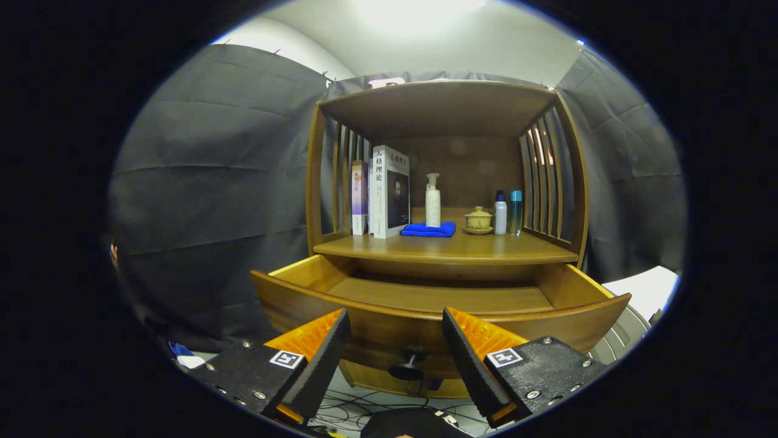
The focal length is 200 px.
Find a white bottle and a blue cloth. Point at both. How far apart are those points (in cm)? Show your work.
White bottle: at (433, 193), depth: about 55.5 cm
Blue cloth: at (417, 229), depth: about 53.6 cm
Difference in the image plane: about 12.6 cm
Depth difference = 55.5 - 53.6 = 1.9 cm
Total distance = sqrt(difference in the image plane^2 + depth difference^2) = sqrt(12.6^2 + 1.9^2) = 12.7 cm
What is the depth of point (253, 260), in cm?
74.2
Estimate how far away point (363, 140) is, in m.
0.606
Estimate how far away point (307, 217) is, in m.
0.379
